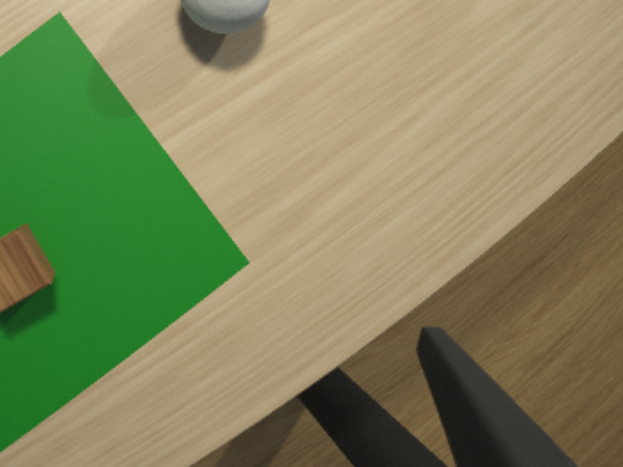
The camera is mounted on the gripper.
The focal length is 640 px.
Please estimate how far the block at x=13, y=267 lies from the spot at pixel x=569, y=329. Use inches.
That's roughly 52.5 in.
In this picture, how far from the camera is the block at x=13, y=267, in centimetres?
It's 33.8 cm away.
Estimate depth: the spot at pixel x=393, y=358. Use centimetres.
The camera is 125.8 cm from the spot at pixel x=393, y=358.
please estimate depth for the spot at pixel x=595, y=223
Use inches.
The depth is 54.7 in.
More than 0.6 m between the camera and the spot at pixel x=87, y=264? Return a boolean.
false
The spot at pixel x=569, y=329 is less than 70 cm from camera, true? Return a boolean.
false
